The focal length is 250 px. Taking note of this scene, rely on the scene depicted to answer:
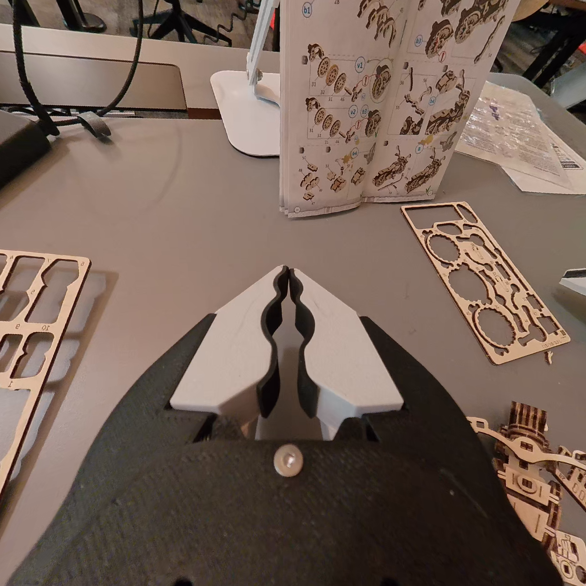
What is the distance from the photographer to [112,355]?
0.490 ft

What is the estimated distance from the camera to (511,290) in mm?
228

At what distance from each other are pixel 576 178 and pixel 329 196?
15.92 inches

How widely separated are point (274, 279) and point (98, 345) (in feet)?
0.399

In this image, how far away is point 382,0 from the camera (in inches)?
5.91

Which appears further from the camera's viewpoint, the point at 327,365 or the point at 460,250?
the point at 460,250

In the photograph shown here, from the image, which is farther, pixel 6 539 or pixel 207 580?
pixel 6 539

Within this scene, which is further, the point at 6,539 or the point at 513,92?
the point at 513,92

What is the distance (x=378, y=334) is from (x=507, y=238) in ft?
0.920

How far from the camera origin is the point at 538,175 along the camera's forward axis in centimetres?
33.7

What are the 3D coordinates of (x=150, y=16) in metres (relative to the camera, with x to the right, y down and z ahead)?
(-0.932, -1.814, 1.613)

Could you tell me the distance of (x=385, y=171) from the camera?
0.235 metres

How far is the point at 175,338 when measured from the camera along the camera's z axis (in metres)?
0.160

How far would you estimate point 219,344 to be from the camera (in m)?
0.082

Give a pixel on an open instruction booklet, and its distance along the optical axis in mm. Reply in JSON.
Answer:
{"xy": [364, 127], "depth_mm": 195}

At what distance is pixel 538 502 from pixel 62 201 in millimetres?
348

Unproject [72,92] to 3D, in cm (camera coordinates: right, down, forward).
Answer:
(-22.7, -20.6, 25.3)

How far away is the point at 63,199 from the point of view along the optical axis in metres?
0.193
